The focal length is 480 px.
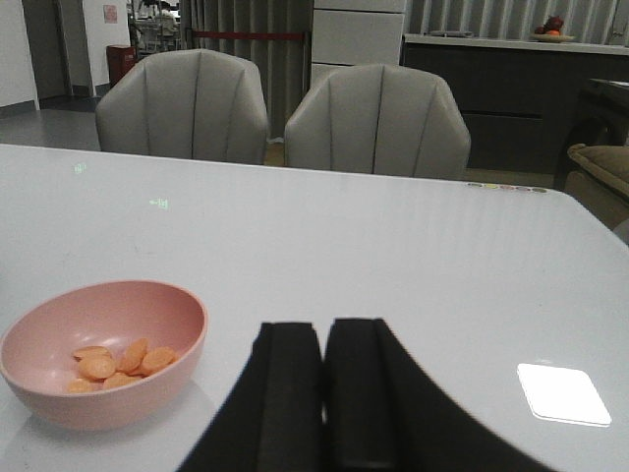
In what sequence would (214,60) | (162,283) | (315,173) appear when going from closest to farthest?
(162,283), (315,173), (214,60)

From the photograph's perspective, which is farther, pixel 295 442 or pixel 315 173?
pixel 315 173

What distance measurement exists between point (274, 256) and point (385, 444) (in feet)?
1.64

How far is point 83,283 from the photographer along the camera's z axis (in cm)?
50.1

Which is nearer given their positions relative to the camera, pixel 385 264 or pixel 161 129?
pixel 385 264

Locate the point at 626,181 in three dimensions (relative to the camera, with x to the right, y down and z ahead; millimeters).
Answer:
(826, -113, 1281)

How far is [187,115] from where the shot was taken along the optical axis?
1389 millimetres

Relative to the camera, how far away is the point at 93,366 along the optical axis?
356mm

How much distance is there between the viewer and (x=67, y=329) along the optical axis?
36.2cm

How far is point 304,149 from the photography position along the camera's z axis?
1.24 metres

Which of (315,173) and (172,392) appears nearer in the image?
(172,392)

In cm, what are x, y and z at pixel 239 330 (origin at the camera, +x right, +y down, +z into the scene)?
(-6.6, 9.6, 43.8)

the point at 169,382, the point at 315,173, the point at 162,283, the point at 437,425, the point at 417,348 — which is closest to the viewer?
the point at 437,425

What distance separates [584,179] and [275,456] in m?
1.61

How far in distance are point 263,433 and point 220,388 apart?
1.016 ft

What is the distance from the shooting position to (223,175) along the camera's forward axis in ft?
2.79

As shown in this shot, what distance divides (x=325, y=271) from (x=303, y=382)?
45.6cm

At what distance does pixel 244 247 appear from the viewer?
596 mm

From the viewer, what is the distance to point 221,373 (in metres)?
0.39

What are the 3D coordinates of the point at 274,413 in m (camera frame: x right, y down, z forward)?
(-0.006, 0.032, 0.084)

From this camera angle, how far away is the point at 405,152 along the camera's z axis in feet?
4.17

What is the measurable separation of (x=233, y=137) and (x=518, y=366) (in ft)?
3.46

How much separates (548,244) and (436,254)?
0.17 meters
